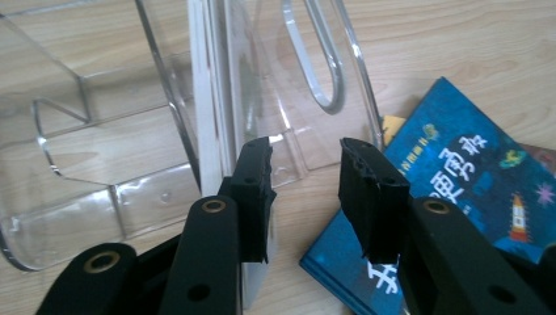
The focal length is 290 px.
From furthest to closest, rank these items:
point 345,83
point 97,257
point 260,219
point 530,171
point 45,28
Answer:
point 530,171
point 45,28
point 345,83
point 260,219
point 97,257

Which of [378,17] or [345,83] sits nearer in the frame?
[345,83]

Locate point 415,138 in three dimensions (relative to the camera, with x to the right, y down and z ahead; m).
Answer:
(0.122, -0.017, 0.252)

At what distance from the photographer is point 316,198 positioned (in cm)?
26.1

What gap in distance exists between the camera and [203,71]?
0.126 metres

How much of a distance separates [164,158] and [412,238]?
8.60 inches

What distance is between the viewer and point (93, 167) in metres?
0.236

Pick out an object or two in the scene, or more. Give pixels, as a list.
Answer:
- clear acrylic rack (99, 163)

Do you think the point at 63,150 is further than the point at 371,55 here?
No

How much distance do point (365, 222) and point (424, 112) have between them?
21.0 cm

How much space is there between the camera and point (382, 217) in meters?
0.079

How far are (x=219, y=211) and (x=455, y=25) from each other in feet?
1.166

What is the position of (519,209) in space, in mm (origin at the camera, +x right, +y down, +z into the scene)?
(223, 48, 260)

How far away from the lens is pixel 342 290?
0.226 meters

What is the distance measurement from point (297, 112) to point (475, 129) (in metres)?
0.167

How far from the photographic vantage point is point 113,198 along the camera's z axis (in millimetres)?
235

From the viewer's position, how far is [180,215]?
241mm

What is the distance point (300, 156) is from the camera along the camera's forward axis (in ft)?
0.864
